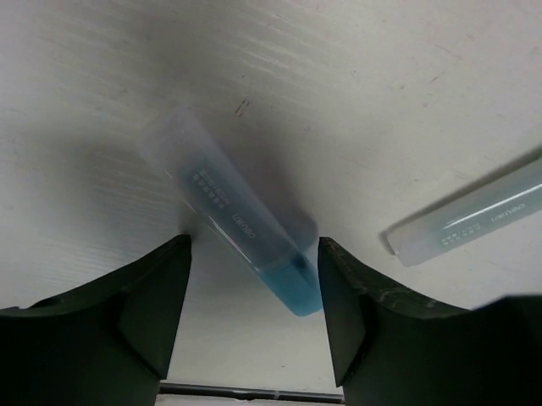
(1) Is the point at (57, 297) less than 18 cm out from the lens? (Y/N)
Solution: Y.
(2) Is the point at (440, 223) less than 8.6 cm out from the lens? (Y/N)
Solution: N.
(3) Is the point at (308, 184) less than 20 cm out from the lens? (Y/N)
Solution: Y.
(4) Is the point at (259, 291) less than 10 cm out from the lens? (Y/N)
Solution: N.
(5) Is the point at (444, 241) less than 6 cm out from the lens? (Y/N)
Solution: N.
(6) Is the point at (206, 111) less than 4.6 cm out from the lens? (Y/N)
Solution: N.
